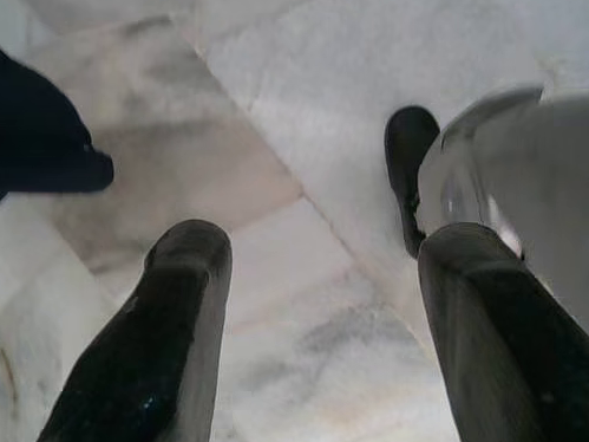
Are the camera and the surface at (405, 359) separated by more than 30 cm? yes
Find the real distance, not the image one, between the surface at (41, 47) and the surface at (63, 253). about 27.7 cm
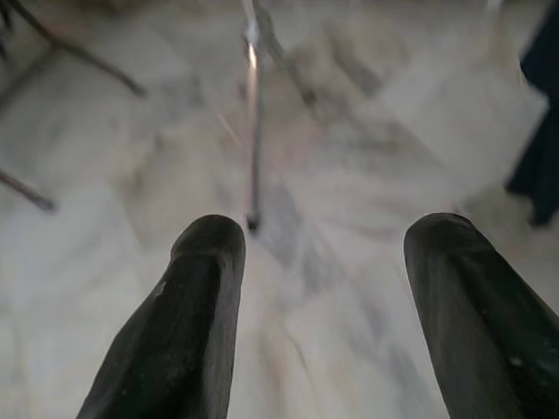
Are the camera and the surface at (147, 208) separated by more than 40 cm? yes
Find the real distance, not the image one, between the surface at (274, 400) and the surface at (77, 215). about 60.5 cm
